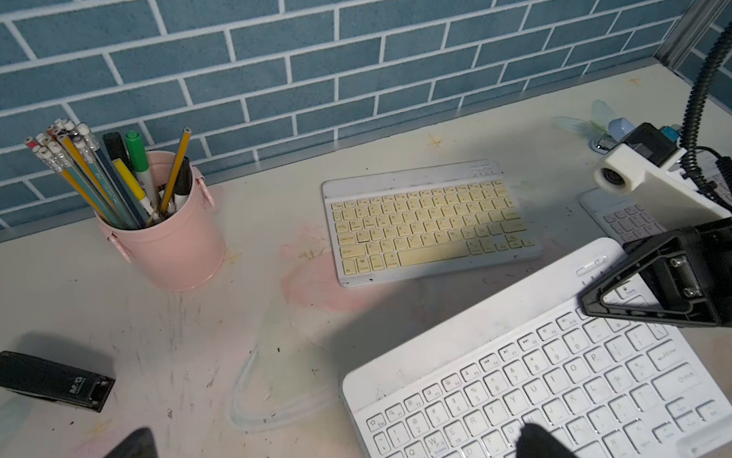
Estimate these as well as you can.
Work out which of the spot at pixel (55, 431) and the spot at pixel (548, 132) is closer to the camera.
spot at pixel (55, 431)

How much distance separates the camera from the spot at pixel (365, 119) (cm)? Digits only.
55.2

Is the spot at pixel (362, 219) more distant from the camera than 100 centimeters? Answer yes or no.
No.

